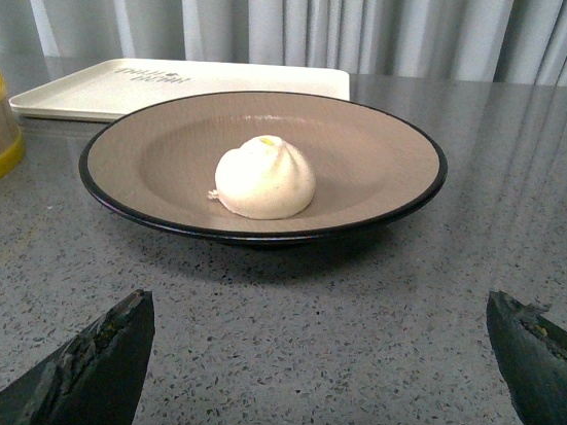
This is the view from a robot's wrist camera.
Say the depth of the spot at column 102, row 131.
267 millimeters
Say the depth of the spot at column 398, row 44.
665 millimeters
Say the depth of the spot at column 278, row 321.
194 millimeters
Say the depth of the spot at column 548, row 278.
229 millimeters
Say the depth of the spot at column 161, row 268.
226 millimeters
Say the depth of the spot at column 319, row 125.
327 millimeters
